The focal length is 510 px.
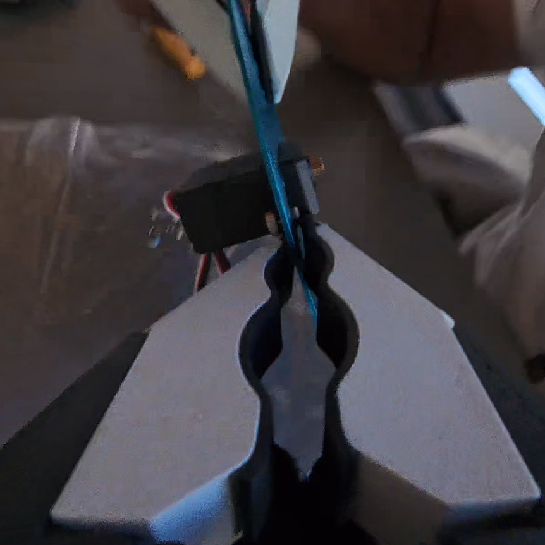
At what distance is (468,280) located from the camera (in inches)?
13.03

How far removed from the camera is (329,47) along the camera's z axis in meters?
0.45

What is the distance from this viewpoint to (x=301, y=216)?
5.59 inches

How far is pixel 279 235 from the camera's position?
0.485 ft

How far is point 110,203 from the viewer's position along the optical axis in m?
0.28
